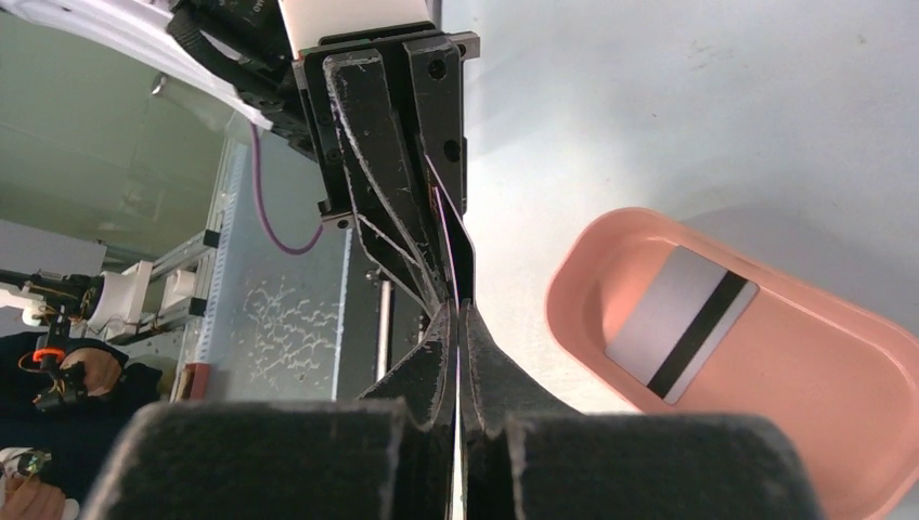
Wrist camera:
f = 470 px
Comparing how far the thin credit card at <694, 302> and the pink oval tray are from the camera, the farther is the thin credit card.
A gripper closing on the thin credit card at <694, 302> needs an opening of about five centimetres.
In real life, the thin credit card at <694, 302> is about nine centimetres long.
